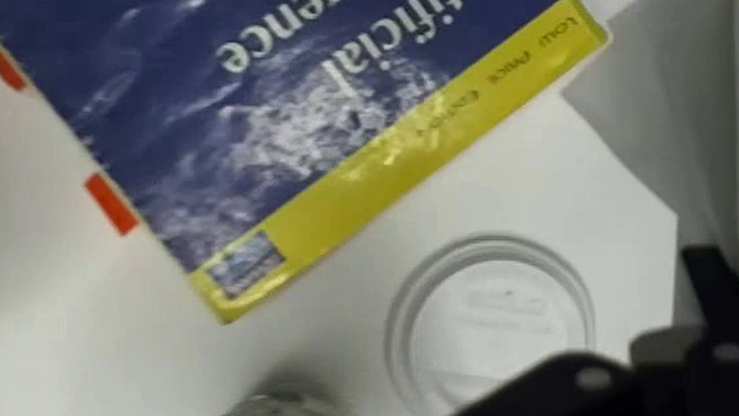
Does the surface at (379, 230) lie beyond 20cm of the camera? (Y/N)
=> Y
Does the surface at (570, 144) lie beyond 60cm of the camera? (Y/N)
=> N
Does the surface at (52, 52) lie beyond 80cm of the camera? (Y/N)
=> N
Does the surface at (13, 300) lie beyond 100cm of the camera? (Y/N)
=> N
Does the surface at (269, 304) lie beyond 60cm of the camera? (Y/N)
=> N
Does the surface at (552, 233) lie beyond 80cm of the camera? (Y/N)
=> N
